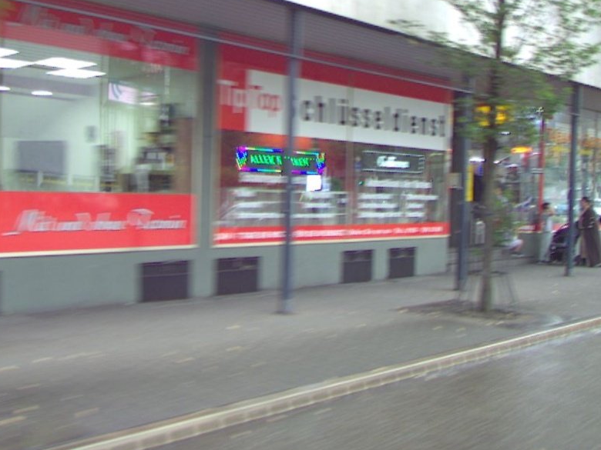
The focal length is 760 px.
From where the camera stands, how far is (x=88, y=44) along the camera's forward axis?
353 inches

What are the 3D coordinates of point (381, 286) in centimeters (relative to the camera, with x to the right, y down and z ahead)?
(125, 95, 1274)

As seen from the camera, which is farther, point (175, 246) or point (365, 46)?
point (365, 46)

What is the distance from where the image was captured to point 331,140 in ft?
46.5

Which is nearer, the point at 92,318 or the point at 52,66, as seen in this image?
the point at 92,318

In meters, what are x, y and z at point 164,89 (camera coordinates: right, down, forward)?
(-1.96, -1.89, 10.89)

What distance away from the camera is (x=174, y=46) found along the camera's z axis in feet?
33.0

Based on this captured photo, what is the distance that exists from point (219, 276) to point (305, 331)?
113 inches

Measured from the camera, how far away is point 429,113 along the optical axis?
15148 millimetres

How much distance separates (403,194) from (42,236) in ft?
28.8

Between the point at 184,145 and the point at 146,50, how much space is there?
4.56ft

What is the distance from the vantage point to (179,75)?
35.1ft

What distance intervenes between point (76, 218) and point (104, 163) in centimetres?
294

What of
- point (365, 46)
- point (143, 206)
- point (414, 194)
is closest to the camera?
point (143, 206)

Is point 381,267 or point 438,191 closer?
point 381,267

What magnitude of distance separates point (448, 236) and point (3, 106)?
10264mm

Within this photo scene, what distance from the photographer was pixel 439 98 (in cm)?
1537

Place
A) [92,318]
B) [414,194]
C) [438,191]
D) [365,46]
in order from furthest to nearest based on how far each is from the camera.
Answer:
[438,191] → [414,194] → [365,46] → [92,318]

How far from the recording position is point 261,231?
11.6m

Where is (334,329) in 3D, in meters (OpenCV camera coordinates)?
(0.34, 1.11, 8.70)

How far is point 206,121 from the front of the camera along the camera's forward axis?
10.6m

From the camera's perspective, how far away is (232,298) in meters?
10.4

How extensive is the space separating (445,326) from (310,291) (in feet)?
9.18
